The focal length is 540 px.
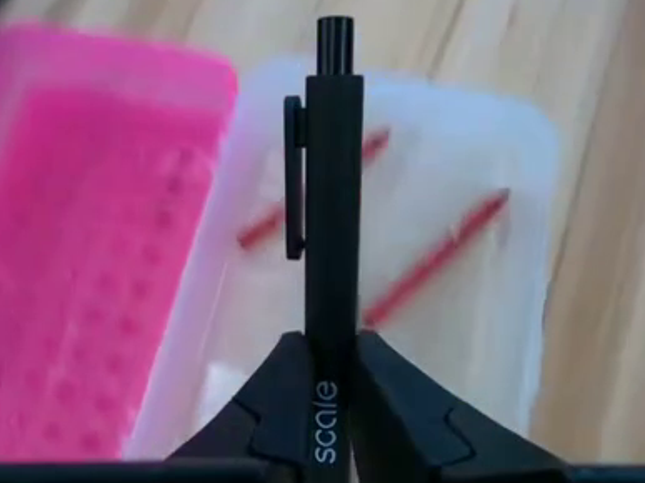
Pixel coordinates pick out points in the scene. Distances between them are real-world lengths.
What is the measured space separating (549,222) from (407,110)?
8.1 cm

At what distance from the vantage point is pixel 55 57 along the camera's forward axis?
0.864ft

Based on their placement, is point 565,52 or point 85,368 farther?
point 565,52

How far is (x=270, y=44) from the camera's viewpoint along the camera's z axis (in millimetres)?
287

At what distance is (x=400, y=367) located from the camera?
0.09 meters

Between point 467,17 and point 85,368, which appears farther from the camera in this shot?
point 467,17

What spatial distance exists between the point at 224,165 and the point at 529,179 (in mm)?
140

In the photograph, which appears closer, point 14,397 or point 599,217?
point 14,397

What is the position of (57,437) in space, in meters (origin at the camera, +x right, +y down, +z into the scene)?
(-0.111, 0.082, 0.215)

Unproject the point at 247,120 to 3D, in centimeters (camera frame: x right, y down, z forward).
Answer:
(-3.3, -5.3, 23.7)

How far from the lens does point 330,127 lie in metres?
0.09

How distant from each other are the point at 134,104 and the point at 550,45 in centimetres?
21.2

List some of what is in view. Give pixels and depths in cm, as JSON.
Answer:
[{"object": "black pen", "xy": [330, 212], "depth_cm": 9.6}, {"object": "supply box", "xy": [449, 195], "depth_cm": 25.2}]

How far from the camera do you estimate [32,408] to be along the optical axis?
0.22m

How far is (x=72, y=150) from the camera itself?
0.26 meters

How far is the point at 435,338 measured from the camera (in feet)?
0.76

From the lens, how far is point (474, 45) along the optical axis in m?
0.28

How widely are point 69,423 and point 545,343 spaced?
0.668ft
